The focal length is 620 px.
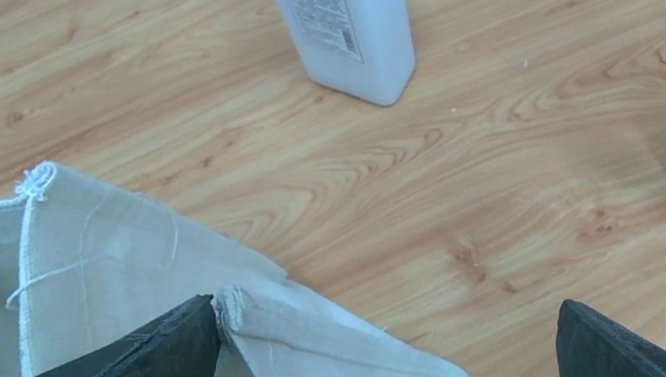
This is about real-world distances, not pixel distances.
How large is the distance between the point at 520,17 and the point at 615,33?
2.76 inches

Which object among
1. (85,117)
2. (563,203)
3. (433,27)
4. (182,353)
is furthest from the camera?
(85,117)

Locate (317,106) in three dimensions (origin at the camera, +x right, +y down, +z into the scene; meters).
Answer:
(-0.010, -0.061, 0.477)

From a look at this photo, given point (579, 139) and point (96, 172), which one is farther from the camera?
point (96, 172)

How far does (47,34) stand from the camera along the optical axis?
1.888ft

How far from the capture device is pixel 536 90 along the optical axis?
43.9 centimetres

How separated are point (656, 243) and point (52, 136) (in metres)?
0.461

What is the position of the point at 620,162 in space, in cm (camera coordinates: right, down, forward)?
(19.3, -1.8, 40.0)

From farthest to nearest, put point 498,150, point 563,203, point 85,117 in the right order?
1. point 85,117
2. point 498,150
3. point 563,203

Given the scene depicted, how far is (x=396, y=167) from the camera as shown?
0.438 m

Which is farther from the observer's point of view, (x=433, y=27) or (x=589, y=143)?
(x=433, y=27)

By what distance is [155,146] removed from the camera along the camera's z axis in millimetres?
495

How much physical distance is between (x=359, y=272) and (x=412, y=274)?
36 mm

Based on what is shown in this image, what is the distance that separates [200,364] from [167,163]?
36.7 centimetres

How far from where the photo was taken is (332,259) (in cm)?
41.9

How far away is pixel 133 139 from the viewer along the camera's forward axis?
1.650ft

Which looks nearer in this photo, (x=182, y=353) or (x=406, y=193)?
(x=182, y=353)

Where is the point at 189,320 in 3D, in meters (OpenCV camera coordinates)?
(-0.029, 0.027, 0.129)

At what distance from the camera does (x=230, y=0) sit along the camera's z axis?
1.785ft

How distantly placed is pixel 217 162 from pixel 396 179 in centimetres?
13.7

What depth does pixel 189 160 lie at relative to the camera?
0.481 meters

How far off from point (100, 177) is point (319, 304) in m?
0.213

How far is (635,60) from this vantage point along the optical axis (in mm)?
432
